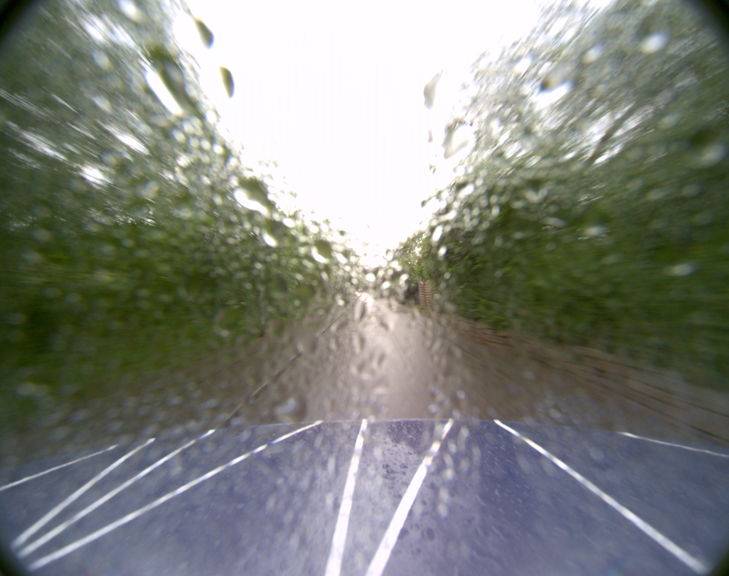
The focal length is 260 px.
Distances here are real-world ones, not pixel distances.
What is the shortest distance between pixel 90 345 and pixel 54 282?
1240mm

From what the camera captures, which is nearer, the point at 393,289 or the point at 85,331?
the point at 85,331

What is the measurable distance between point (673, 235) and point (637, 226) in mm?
491

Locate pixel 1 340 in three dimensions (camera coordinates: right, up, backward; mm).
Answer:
(-4799, -652, -3369)

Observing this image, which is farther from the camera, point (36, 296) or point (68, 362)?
point (36, 296)

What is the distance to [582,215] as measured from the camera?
183 inches

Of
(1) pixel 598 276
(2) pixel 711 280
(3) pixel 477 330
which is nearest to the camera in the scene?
(2) pixel 711 280

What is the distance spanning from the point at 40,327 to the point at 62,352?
471 millimetres

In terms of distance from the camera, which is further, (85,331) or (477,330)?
(477,330)

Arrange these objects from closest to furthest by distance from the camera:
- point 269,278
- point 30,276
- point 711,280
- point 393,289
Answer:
point 711,280, point 30,276, point 269,278, point 393,289

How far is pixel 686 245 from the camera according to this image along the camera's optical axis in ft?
9.99

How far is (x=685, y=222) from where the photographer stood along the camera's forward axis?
8.83ft

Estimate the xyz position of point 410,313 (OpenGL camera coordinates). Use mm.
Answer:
(3002, -1497, -17309)

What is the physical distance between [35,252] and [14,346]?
132cm

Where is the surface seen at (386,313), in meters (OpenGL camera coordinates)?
(1.41, -1.53, -17.50)

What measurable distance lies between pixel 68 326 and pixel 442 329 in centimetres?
1002

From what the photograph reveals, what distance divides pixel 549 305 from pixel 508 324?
4.95ft

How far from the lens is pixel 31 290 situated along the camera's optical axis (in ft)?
12.8

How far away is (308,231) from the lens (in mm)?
16605

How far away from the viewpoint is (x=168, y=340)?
5.19m

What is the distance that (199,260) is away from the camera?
6.78 meters

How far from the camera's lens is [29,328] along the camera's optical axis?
12.3 feet

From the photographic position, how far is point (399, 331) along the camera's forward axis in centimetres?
1009
